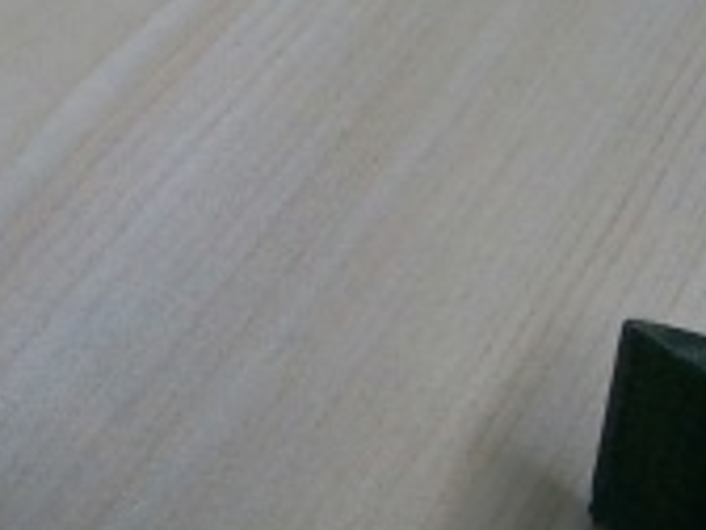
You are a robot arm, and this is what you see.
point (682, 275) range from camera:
5in
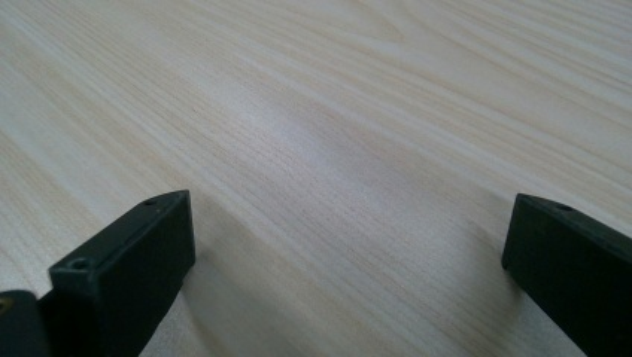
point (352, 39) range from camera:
6in
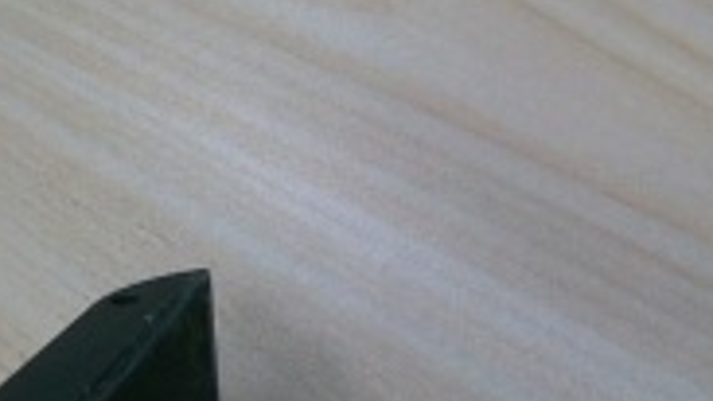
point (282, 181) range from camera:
5in
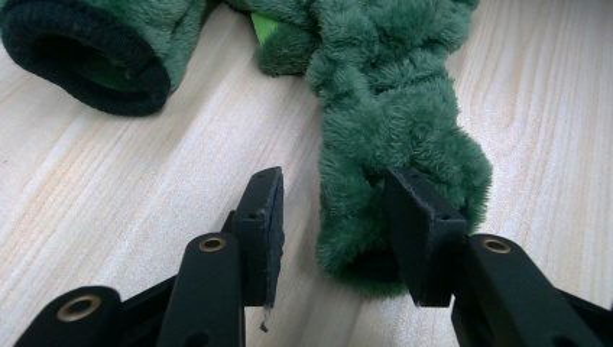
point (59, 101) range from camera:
5in
